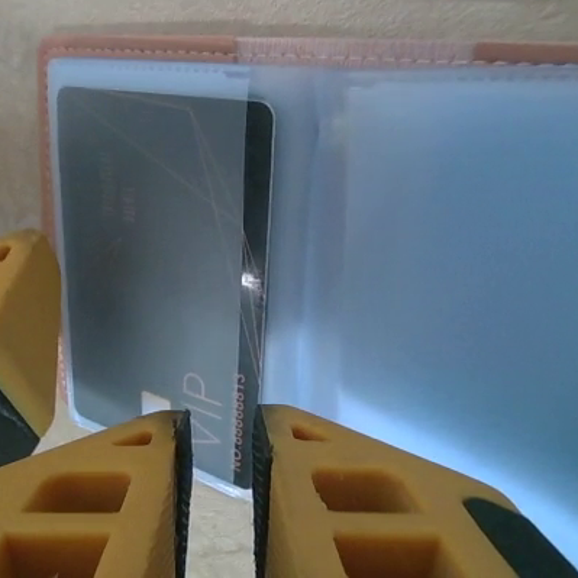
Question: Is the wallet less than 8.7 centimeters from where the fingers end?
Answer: yes

